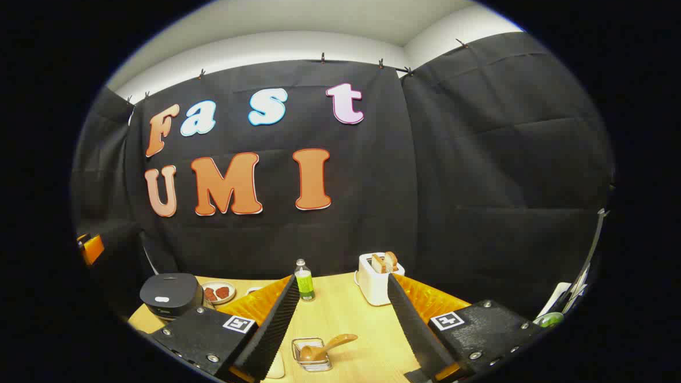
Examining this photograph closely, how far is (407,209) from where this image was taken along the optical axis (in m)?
0.95

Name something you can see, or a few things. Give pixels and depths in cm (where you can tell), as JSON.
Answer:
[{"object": "white toaster", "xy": [378, 277], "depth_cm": 51.0}, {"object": "green-labelled bottle", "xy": [304, 280], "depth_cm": 58.3}, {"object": "rice cooker", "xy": [170, 295]}, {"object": "small plate", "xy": [219, 292], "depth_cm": 56.8}, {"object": "wire chopstick holder", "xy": [311, 352]}, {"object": "table", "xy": [345, 311], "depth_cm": 51.1}]

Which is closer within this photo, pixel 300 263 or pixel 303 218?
pixel 300 263

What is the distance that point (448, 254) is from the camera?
0.74m

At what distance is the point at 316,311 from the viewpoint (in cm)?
52.3

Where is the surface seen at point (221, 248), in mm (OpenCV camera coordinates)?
(-608, 326, 749)

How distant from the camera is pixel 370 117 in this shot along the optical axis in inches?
35.38

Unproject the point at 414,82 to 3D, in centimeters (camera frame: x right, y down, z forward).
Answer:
(44.6, -74.6, 86.0)

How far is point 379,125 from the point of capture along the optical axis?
0.91 metres

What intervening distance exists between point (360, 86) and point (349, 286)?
1154 millimetres

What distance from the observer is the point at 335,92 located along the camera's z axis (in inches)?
33.43

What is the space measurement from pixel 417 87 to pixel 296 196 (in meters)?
0.98

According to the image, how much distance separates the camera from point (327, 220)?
0.87 m

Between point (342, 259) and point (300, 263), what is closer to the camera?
point (300, 263)

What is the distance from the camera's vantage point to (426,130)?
0.85 meters

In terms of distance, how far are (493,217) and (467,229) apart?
0.482 ft

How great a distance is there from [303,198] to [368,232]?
38.4 cm
